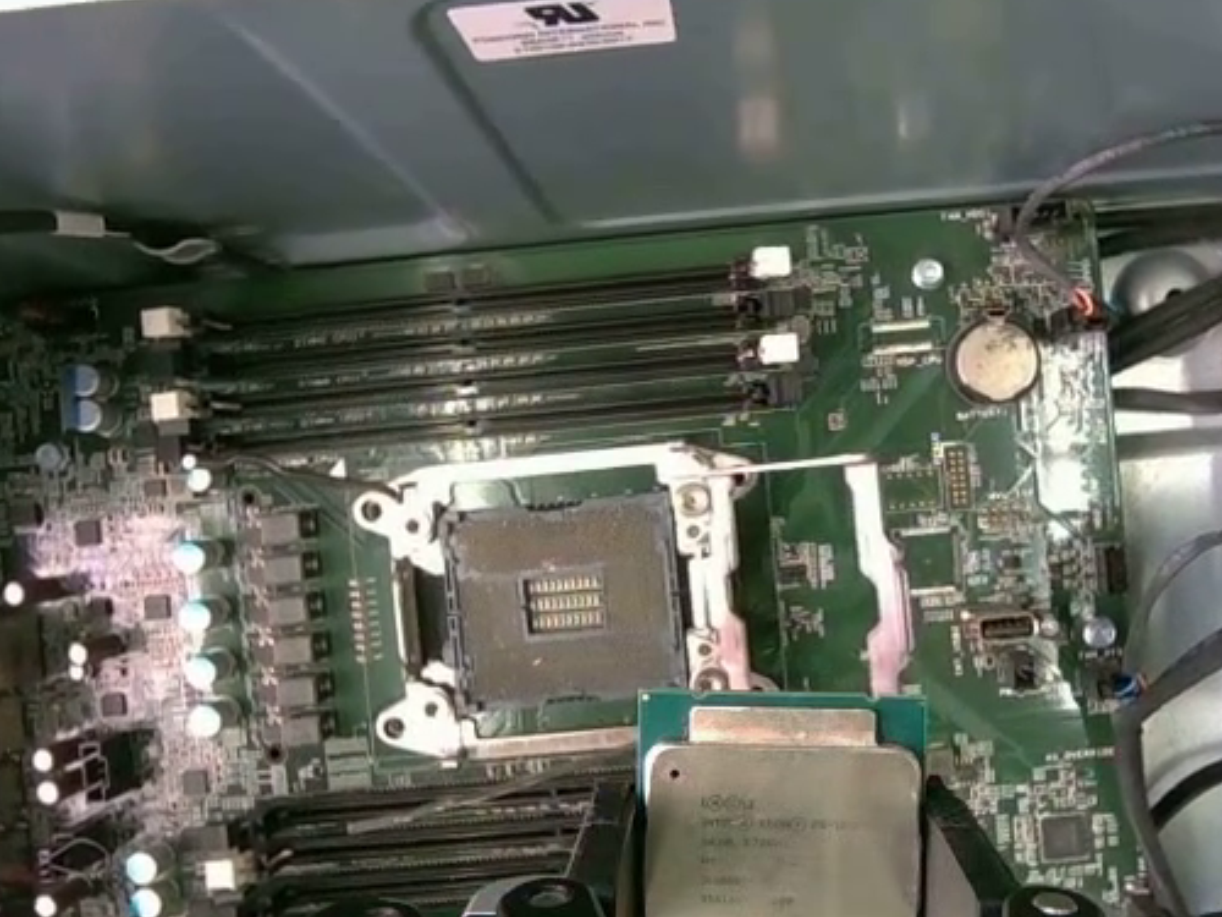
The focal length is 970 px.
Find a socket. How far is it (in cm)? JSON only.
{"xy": [560, 605], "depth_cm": 24.6}
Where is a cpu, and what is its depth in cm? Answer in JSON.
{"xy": [783, 861], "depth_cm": 14.7}
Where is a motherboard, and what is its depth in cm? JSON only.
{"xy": [927, 522], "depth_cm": 24.7}
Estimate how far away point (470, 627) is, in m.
0.246
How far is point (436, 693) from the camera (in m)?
0.244
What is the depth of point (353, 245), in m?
0.241
